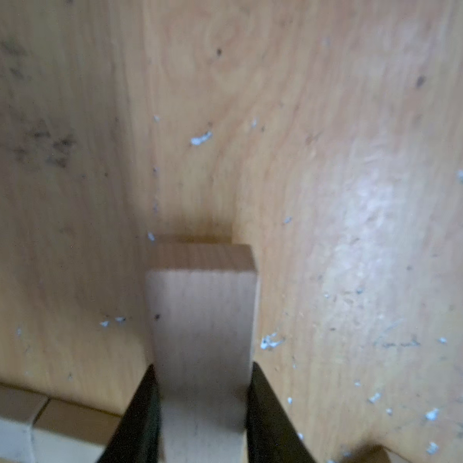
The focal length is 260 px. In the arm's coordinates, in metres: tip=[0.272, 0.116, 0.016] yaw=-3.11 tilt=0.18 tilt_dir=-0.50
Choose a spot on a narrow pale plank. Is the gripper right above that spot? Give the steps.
Narrow pale plank: pixel (203, 278)
Spot straight below the gripper: (199, 377)
Gap right in the picture ≈ 0.002 m
Gap up in the picture ≈ 0.047 m
Picture right, in the arm's axes = (cos(yaw), sin(yaw)) = (cos(-3.11), sin(-3.11)) = (-1.000, -0.032)
Picture up, in the arm's axes = (-sin(yaw), cos(yaw)) = (0.032, -1.000)
Move = gap right × picture right + gap up × picture up = 0.002 × (-1.000, -0.032) + 0.047 × (0.032, -1.000) = (0.000, -0.047) m
New position = tip + move = (0.272, 0.116) + (0.000, -0.047) = (0.272, 0.069) m
Distance to move = √(0.000² + (-0.047)²) = 0.047 m
Lined up (within 0.02 m)? 0.047 ≥ 0.02, so no
